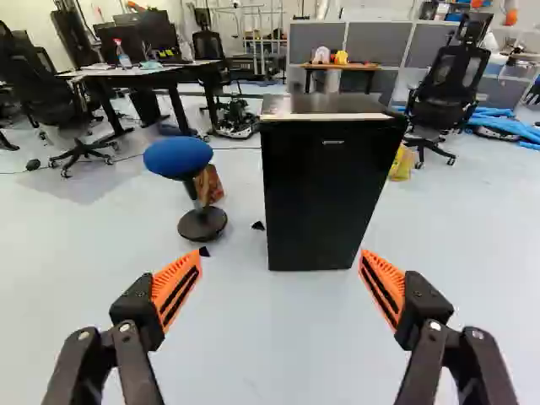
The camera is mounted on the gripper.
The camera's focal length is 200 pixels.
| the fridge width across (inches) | 18 |
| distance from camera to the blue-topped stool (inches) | 36 |
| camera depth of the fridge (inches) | 30 |
